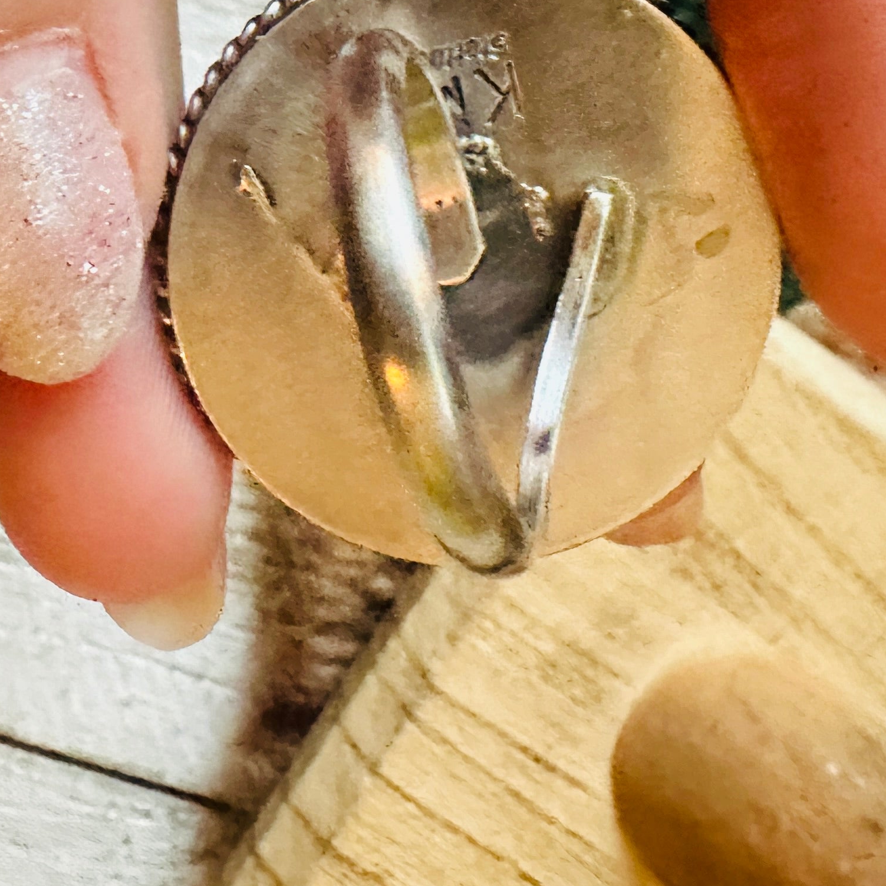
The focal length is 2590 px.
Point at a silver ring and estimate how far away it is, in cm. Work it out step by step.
Position in the image: (409, 305)
Opposite edges: (376, 29), (514, 566)
Size in pixels = sqrt((514 - 376)**2 + (566 - 29)**2) = 554 px
Real size ~ 2.7 cm
Distance from the camera = focal length * real size / size in pixels = 2590 * 2.7 / 554 = 12.6 cm
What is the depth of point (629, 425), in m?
0.143
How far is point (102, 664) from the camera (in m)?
0.172
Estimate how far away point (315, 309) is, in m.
0.139
